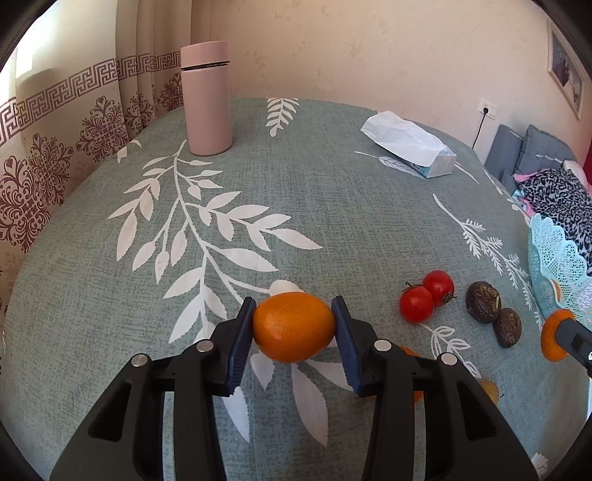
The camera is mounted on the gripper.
which of the oval orange fruit at (294, 328) and the teal leaf-print cloth at (296, 207) does the camera see from farther away -> the teal leaf-print cloth
What's the depth to point (379, 311)? -> 6.0 inches
Is the pink flask at (207, 100) or is the tissue pack at (411, 144) the farther one from the camera? -> the tissue pack
